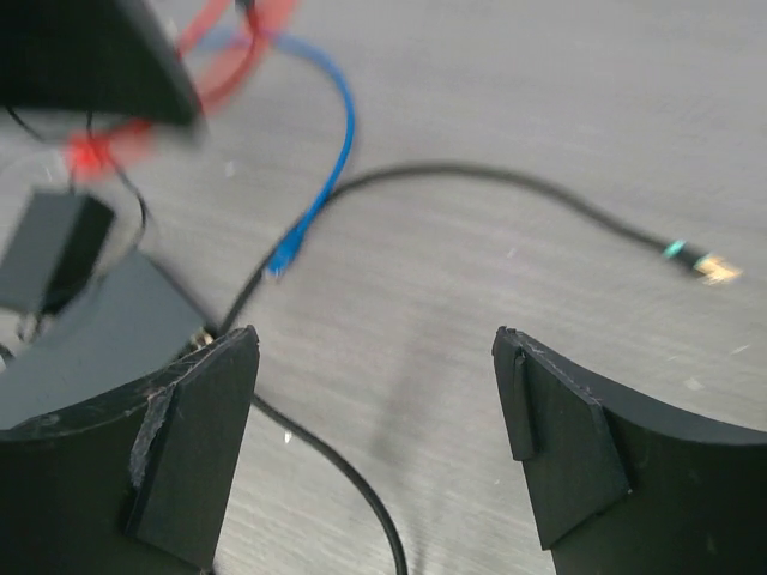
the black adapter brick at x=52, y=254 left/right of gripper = Left.
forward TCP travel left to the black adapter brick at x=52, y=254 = 0.165 meters.
